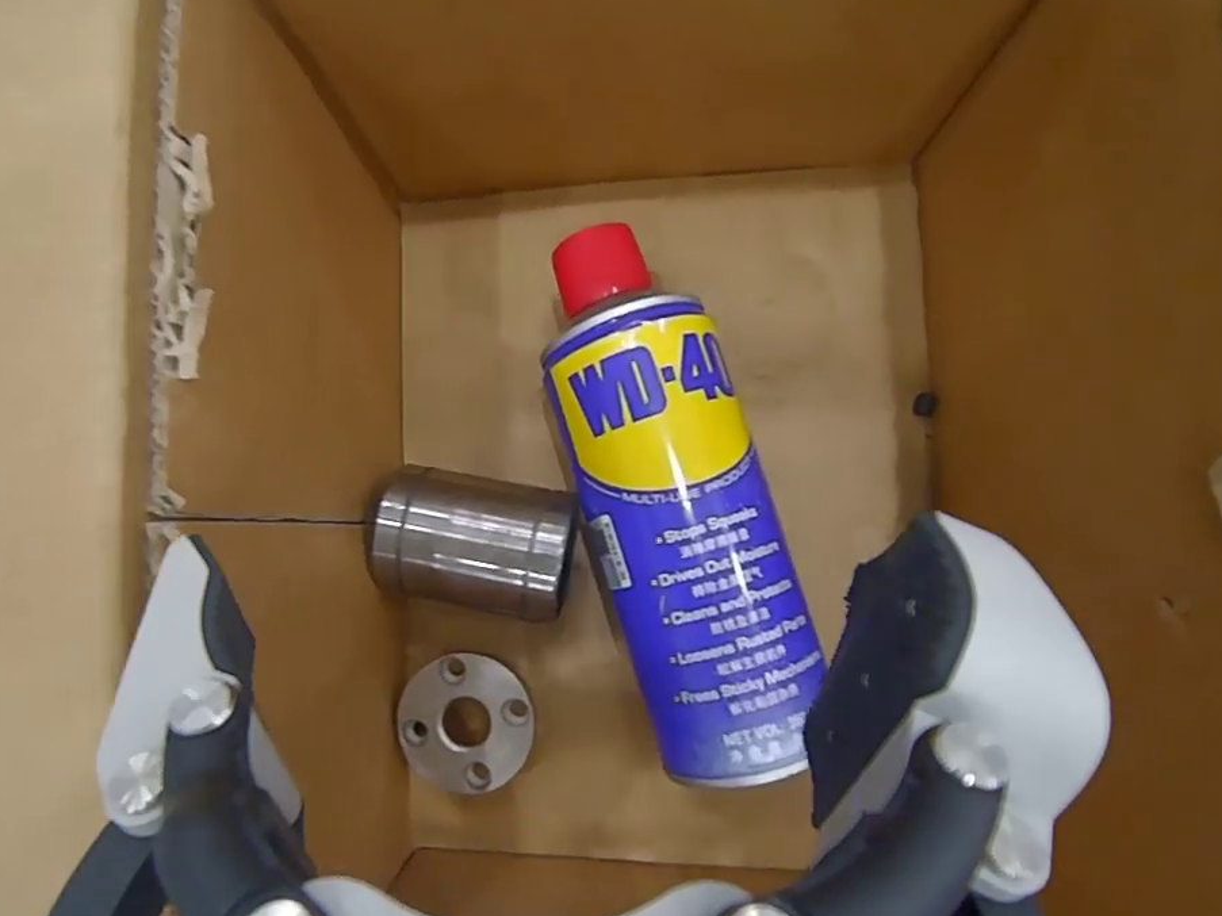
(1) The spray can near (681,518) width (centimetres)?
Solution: 6.3 cm or so.
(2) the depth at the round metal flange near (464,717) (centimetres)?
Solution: It's roughly 26.8 cm from the lens.
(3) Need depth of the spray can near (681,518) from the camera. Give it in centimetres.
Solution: It's roughly 20.6 cm from the lens.
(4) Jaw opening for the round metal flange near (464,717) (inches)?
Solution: Around 2.2 in, I'd say.
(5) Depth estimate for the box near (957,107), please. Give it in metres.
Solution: 0.217 m.
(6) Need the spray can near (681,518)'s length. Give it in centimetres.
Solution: Around 19.6 cm long.
